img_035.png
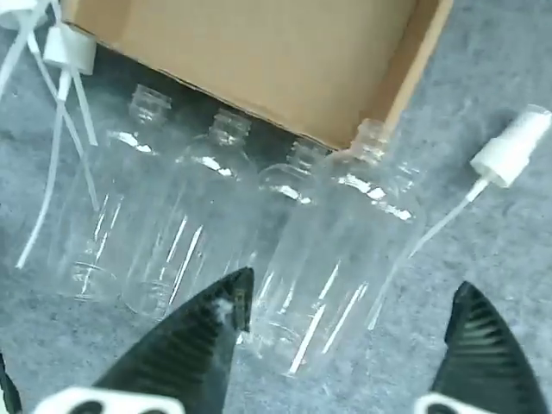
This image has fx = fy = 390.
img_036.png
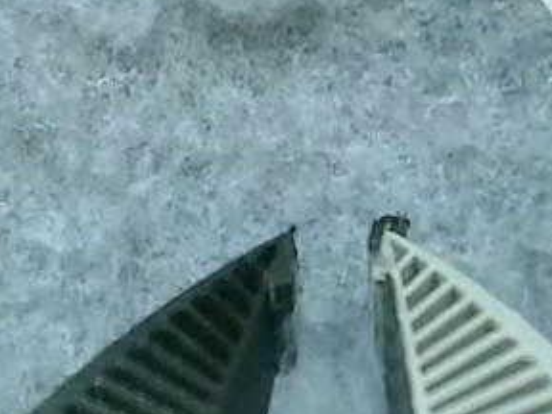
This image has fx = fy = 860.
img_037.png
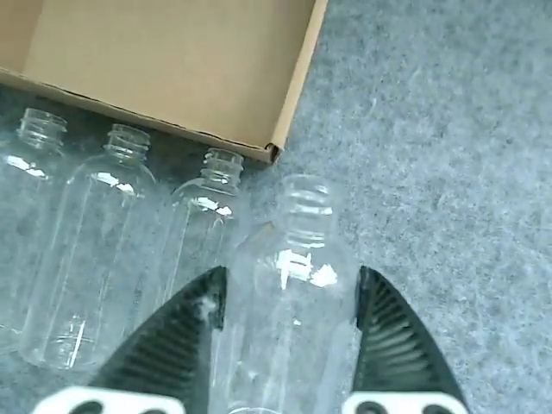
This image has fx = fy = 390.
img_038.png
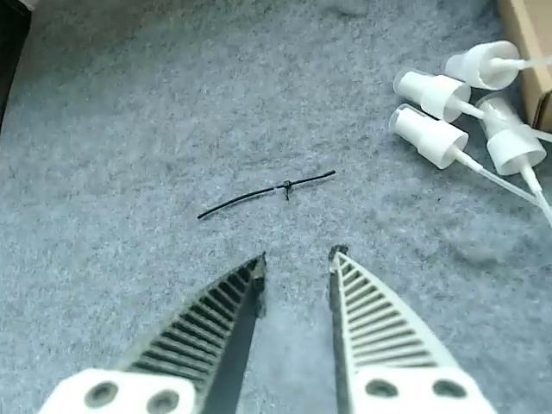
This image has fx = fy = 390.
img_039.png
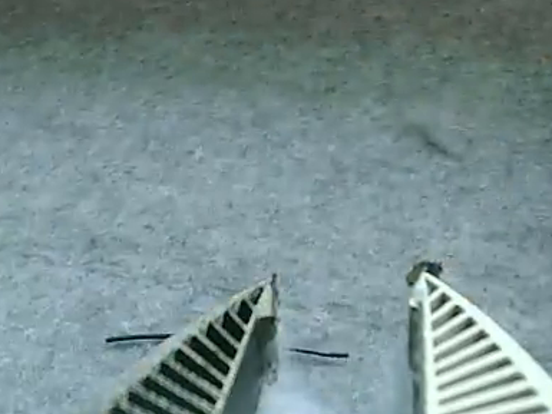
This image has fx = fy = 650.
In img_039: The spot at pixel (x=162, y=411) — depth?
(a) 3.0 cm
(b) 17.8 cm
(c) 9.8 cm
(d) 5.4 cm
(c) 9.8 cm
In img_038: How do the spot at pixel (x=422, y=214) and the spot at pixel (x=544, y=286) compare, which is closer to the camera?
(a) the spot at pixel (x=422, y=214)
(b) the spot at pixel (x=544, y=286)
(b) the spot at pixel (x=544, y=286)
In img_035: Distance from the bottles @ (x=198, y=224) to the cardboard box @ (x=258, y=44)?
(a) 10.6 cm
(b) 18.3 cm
(a) 10.6 cm
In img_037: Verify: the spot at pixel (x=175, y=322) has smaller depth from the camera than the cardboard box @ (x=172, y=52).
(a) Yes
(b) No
(a) Yes
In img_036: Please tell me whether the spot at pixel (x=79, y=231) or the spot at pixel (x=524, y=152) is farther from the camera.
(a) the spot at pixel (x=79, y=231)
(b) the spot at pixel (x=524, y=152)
(a) the spot at pixel (x=79, y=231)
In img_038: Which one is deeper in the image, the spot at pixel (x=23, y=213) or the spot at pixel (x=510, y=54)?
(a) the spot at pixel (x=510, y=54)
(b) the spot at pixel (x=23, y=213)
(b) the spot at pixel (x=23, y=213)
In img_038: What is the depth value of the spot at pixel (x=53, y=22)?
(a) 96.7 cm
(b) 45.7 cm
(b) 45.7 cm
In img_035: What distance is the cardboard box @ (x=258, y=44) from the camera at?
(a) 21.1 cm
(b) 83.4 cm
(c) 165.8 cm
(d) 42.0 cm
(a) 21.1 cm
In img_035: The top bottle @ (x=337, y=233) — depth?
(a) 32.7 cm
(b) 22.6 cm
(b) 22.6 cm
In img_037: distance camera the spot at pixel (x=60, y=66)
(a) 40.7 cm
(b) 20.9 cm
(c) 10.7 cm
(b) 20.9 cm
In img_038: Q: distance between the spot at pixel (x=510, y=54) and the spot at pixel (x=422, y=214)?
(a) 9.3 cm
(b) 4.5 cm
(a) 9.3 cm
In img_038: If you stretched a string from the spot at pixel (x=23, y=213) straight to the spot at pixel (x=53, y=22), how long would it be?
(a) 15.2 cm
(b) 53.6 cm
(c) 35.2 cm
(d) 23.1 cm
(d) 23.1 cm
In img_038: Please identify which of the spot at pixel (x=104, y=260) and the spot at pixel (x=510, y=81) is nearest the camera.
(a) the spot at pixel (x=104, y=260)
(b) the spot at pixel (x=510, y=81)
(b) the spot at pixel (x=510, y=81)
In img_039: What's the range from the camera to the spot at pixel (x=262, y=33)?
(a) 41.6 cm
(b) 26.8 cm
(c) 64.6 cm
(a) 41.6 cm
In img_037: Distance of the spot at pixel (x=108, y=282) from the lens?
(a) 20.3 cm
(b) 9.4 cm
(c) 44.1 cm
(a) 20.3 cm
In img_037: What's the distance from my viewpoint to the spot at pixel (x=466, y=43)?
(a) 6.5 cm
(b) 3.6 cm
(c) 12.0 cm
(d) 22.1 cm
(d) 22.1 cm
